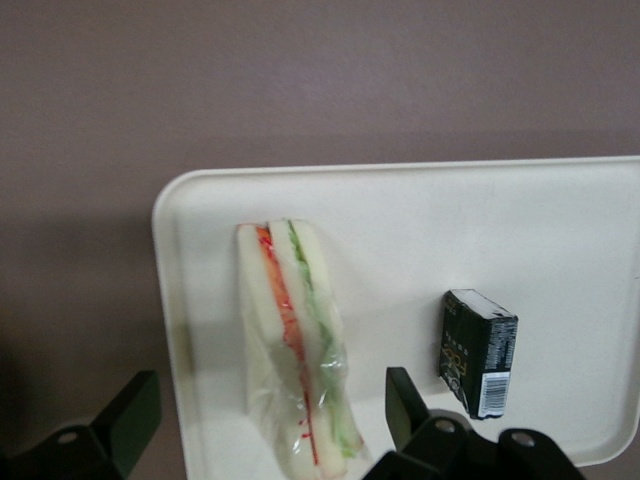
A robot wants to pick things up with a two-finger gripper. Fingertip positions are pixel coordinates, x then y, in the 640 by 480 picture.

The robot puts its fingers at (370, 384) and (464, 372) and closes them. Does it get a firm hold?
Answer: No

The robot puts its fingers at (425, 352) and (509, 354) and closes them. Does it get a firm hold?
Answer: Yes

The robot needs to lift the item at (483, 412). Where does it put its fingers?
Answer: [[453, 403], [499, 293]]

